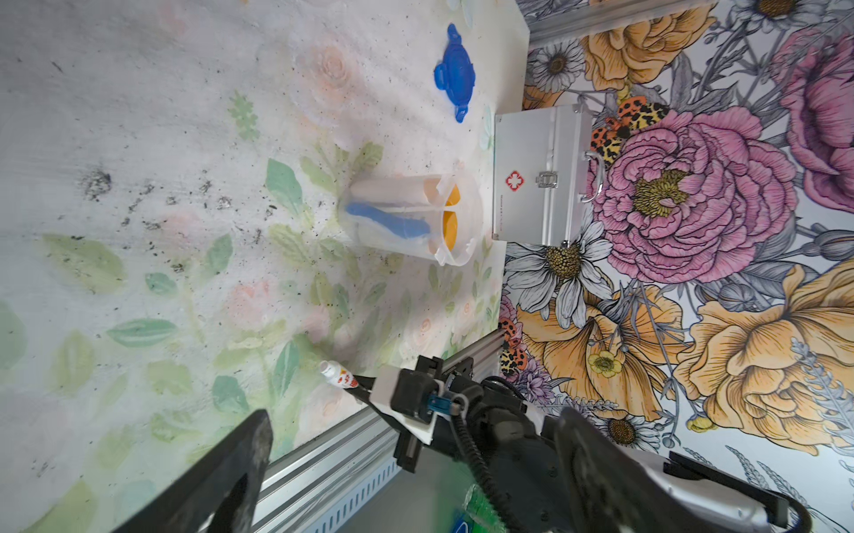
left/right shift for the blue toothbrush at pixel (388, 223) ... 2.8 cm left.
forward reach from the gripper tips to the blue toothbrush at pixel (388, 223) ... 20.9 cm.
